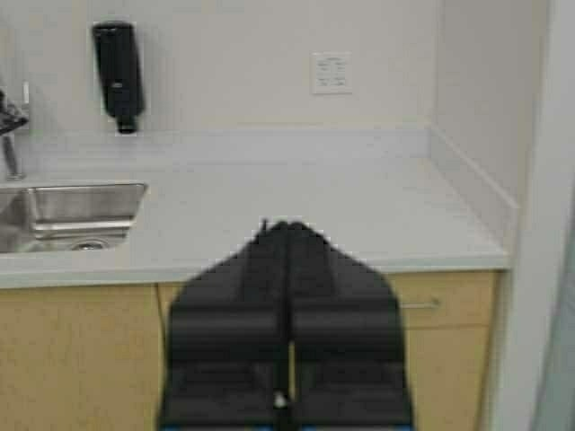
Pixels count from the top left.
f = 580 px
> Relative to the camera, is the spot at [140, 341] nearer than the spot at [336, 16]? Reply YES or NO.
YES
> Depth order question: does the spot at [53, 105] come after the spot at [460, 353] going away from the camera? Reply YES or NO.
YES
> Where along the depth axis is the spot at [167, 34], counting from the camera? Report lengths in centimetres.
139.4 centimeters
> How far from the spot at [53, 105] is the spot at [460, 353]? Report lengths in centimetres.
113.2 centimeters
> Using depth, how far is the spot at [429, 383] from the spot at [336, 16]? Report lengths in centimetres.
87.4 centimeters
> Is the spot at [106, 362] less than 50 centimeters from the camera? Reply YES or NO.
NO
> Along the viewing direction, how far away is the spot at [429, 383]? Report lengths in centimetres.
119.5 centimeters
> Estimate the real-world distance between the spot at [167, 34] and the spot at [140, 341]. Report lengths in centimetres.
73.3 centimeters
